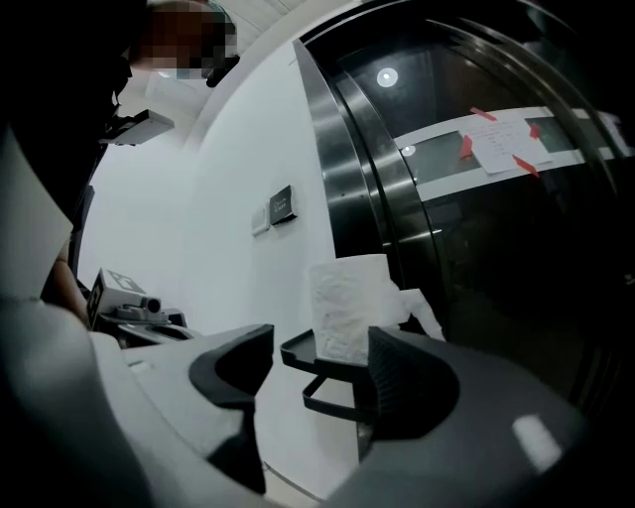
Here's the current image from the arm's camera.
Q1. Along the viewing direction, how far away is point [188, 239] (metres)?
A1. 1.050

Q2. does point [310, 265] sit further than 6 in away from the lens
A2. Yes.

